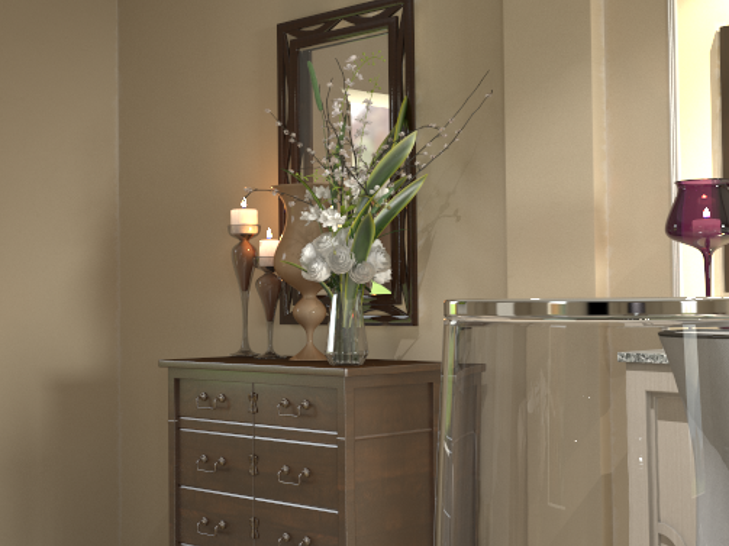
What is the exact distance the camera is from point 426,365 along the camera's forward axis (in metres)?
3.60

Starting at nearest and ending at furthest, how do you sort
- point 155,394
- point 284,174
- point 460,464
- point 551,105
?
point 460,464, point 551,105, point 284,174, point 155,394

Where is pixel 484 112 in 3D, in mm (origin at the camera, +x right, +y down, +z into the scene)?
(340, -456, 3649)

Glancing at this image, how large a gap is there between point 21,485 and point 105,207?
1084 mm

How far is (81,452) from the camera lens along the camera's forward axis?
477cm

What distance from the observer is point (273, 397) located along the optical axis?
3613 millimetres

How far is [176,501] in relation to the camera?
3.91m

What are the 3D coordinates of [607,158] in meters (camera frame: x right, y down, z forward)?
(0.63, -0.30, 3.36)

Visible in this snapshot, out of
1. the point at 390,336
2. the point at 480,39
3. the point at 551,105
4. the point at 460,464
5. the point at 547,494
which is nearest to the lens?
the point at 547,494

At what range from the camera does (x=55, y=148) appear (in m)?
4.72

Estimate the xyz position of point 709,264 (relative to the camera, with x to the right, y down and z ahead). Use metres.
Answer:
(0.78, -0.02, 2.94)

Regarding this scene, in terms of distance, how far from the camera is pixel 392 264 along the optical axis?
3849 mm

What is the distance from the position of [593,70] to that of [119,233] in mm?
2230

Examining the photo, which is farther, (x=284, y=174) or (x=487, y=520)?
(x=284, y=174)

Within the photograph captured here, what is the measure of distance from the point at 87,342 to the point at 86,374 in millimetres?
120

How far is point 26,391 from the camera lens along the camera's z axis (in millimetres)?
4610

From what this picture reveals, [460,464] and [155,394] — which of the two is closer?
[460,464]

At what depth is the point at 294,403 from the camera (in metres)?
3.55

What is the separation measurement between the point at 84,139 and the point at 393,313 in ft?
5.31

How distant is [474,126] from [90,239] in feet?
5.89

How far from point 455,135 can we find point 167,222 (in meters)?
1.40

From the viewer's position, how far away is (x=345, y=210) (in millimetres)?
3520

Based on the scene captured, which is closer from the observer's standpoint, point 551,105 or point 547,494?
point 547,494
